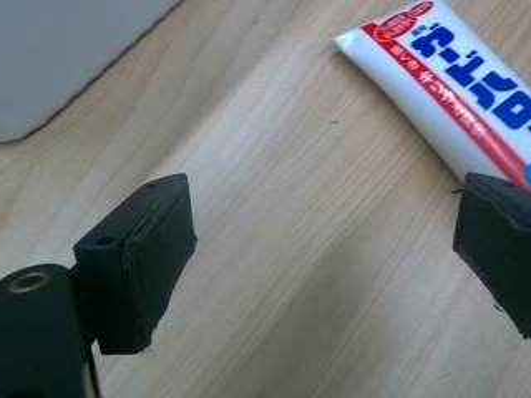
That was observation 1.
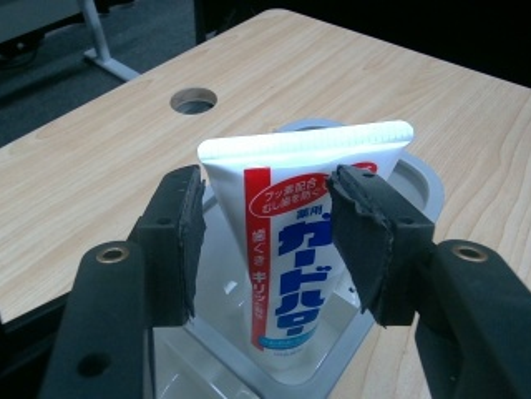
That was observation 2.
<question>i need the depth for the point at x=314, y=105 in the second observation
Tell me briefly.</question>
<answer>14.8 inches.</answer>
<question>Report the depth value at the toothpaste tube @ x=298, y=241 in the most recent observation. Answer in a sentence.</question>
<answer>I'd estimate 4.2 inches.</answer>
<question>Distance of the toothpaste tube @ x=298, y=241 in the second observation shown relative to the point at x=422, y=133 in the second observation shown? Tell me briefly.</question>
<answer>approx 11.5 inches</answer>
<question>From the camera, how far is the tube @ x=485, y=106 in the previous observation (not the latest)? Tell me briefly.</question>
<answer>5.0 inches, roughly.</answer>
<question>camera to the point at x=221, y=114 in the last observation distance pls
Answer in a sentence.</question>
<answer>The point at x=221, y=114 in the last observation sits about 14.2 inches away.</answer>
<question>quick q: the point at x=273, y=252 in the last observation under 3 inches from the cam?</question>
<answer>no</answer>
